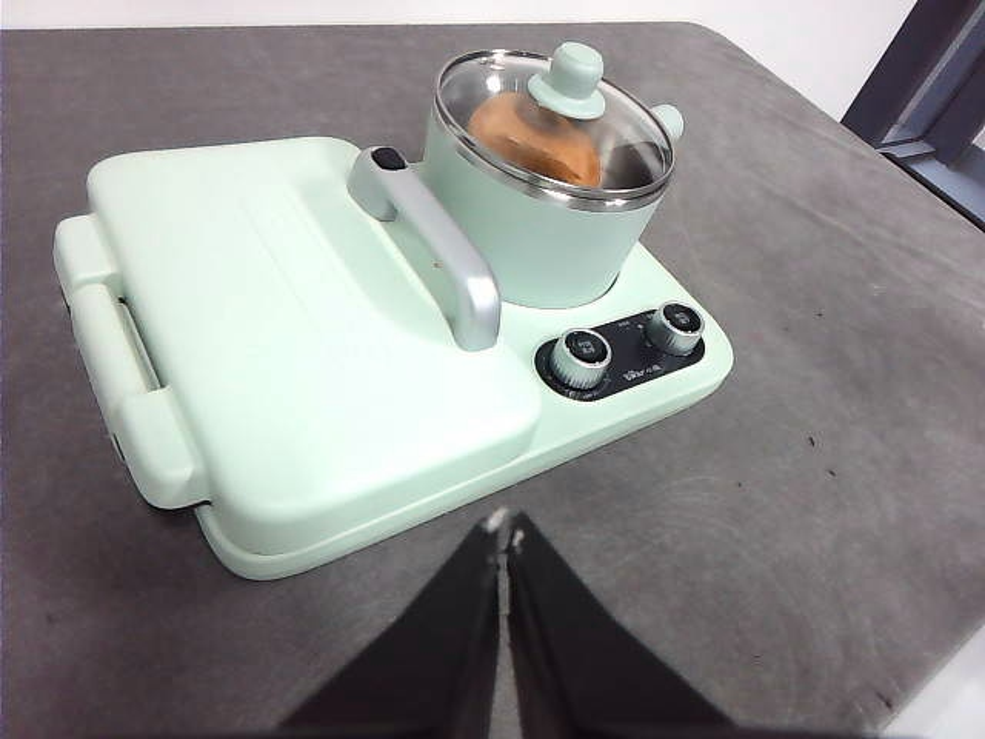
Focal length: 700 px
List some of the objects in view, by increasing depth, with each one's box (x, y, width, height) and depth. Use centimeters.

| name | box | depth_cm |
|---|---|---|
| mint green electric griddle | [55, 137, 678, 442] | 33.1 |
| mint green pot | [419, 43, 264, 265] | 41.2 |
| glass pot lid | [436, 42, 237, 169] | 42.6 |
| brown bread | [468, 92, 132, 96] | 42.6 |

